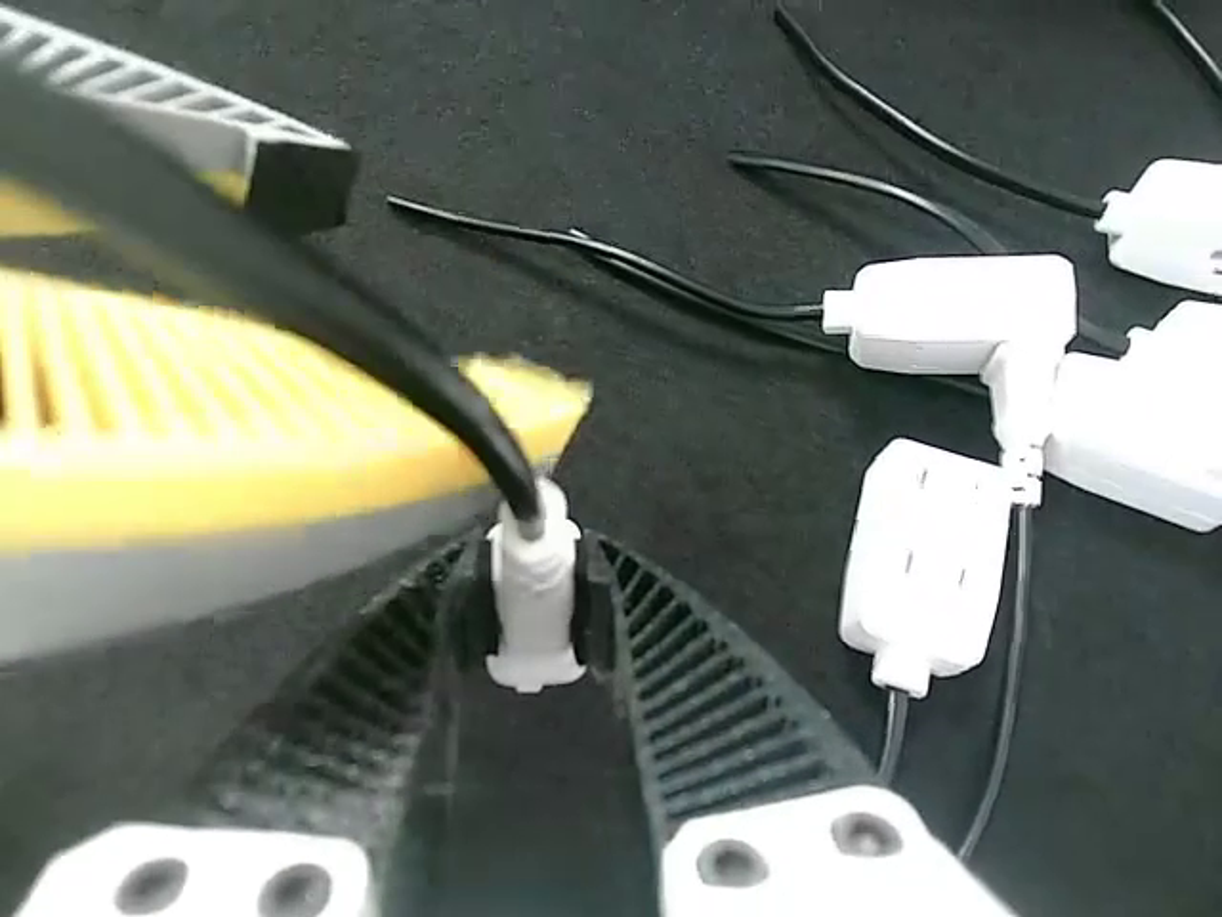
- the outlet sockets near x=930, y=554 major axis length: 5.6 cm.
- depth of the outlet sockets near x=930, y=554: 19.3 cm.
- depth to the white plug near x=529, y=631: 12.5 cm.
